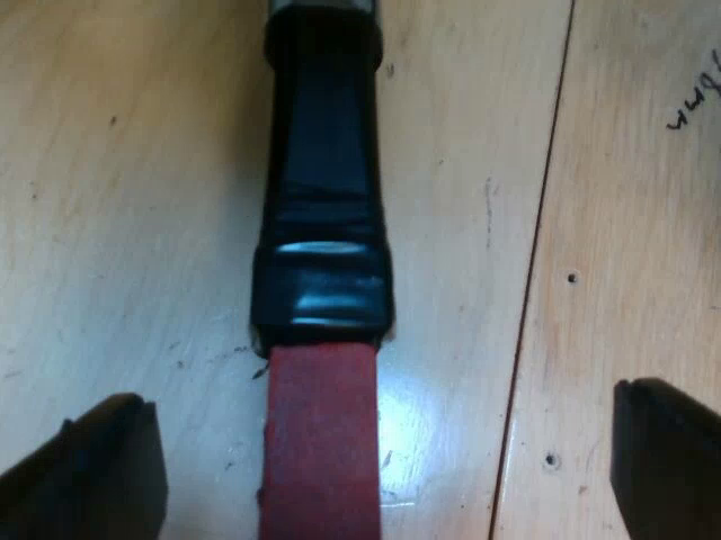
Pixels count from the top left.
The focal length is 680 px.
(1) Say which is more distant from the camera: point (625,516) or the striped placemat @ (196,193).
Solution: Not in frame
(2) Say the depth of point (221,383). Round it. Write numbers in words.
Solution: Ten inches
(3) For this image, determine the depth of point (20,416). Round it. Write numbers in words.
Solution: Nine inches
